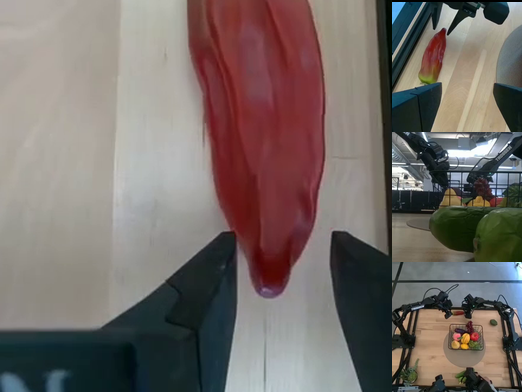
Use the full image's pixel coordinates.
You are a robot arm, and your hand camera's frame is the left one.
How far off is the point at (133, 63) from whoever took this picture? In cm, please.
13.9 cm.
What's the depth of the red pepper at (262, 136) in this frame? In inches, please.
4.5 in.
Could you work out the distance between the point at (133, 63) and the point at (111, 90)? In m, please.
0.012 m.
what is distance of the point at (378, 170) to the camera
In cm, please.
13.4 cm.
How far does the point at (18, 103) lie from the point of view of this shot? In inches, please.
5.4 in.
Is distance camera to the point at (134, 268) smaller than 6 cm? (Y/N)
N.
